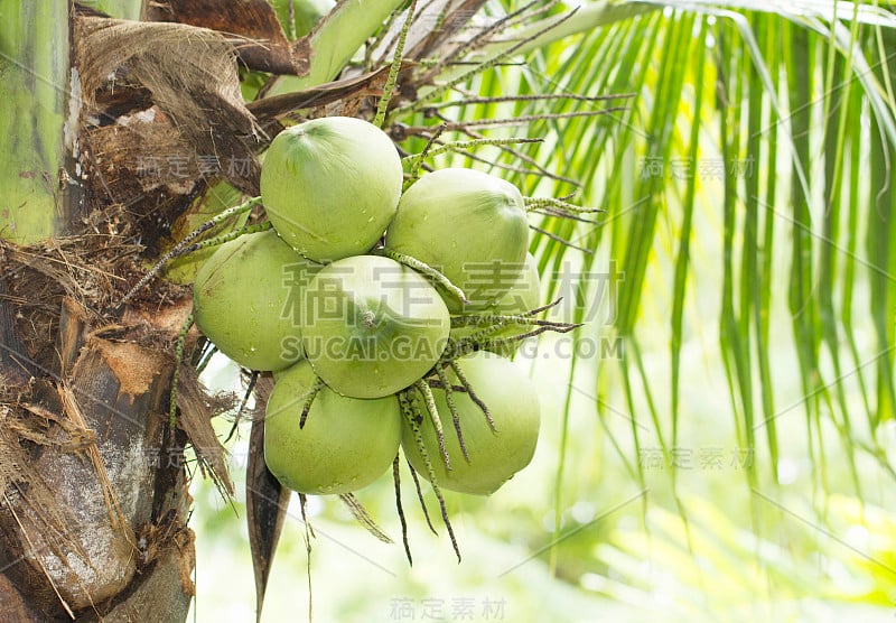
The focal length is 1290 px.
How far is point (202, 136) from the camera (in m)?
1.65
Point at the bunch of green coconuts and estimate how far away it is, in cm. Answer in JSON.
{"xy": [379, 315], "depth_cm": 143.4}
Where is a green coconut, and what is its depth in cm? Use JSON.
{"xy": [372, 326], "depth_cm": 143.3}
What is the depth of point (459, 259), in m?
1.50
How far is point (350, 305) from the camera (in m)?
1.44
